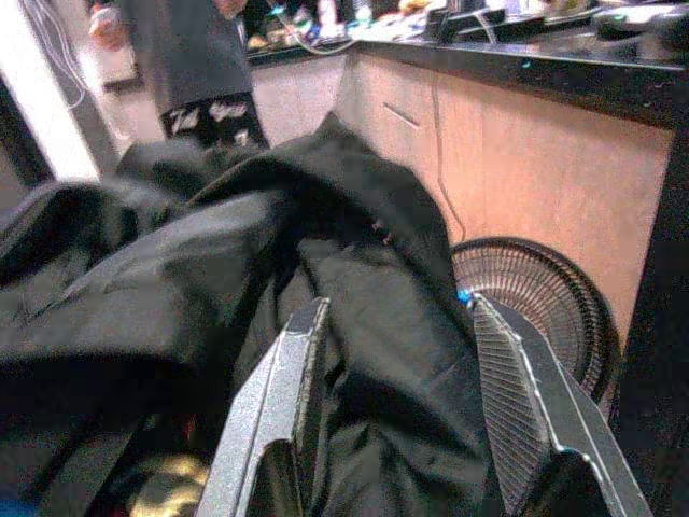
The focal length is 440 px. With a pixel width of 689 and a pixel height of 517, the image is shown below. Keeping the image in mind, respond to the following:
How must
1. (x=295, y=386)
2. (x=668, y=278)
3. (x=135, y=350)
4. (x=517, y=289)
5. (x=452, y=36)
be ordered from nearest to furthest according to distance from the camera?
(x=295, y=386) → (x=135, y=350) → (x=668, y=278) → (x=517, y=289) → (x=452, y=36)

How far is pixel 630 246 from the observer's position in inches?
22.67

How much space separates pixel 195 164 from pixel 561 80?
55.8 cm

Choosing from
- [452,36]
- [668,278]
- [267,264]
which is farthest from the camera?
[452,36]

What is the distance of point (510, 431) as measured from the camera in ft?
0.266

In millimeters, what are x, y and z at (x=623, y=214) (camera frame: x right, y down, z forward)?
(365, -55, 576)

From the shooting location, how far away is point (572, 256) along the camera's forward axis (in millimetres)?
702

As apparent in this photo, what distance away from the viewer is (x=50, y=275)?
25.0 cm

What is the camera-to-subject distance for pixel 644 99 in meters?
0.492

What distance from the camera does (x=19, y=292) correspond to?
0.249m

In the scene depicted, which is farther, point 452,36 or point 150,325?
point 452,36

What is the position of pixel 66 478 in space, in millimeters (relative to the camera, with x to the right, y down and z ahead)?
(-121, 96, 187)

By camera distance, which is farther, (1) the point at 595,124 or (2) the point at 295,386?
(1) the point at 595,124

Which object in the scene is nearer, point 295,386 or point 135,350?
point 295,386

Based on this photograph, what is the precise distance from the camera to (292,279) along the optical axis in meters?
0.247

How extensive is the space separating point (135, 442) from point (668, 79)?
574 millimetres

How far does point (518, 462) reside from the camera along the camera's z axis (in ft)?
0.251

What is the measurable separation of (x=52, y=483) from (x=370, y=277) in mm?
175

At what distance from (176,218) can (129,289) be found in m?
0.079

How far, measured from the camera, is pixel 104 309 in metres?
0.172

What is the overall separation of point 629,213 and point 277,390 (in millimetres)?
622

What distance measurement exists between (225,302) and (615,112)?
22.04 inches

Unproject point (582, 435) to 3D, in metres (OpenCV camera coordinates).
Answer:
(0.037, 0.028, 0.068)
